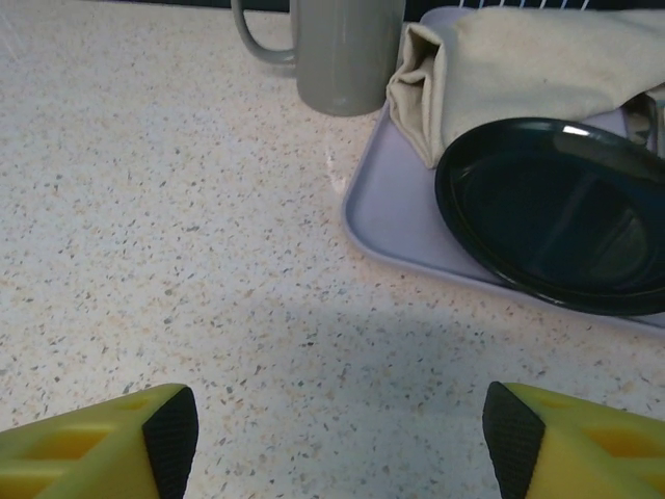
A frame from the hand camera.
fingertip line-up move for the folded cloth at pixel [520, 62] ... Right: 5.4 in / up: 2.6 in.
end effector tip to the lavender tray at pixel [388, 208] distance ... 6.7 in.
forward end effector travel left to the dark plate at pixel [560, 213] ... 5.9 in.
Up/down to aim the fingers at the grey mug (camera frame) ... Up.
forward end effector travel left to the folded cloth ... 10.6 in.
